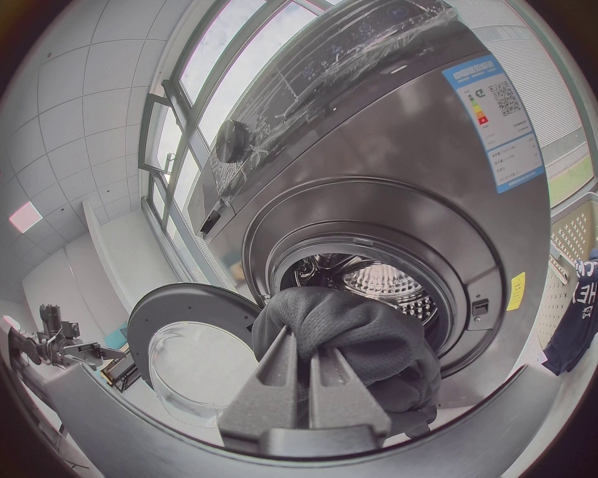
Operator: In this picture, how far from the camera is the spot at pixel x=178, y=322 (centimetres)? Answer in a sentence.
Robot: The z-distance from the camera to the spot at pixel x=178, y=322 is 29.2 centimeters.
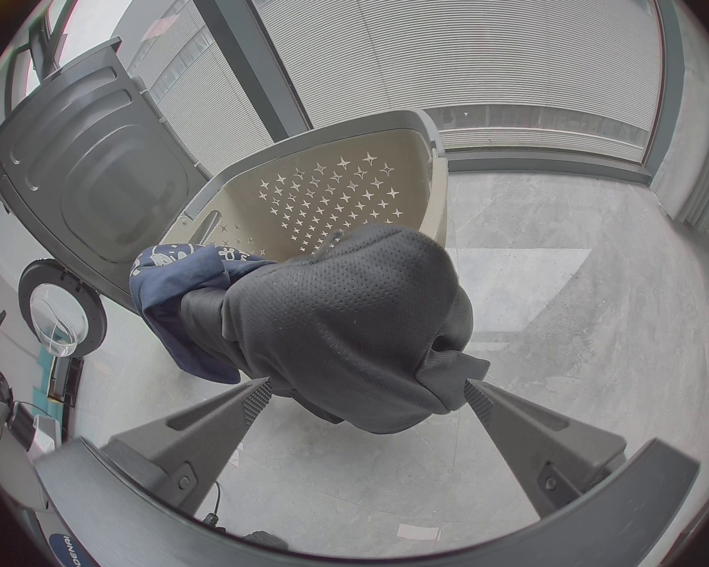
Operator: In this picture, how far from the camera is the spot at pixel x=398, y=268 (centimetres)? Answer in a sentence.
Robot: The z-distance from the camera to the spot at pixel x=398, y=268 is 7.3 centimeters.
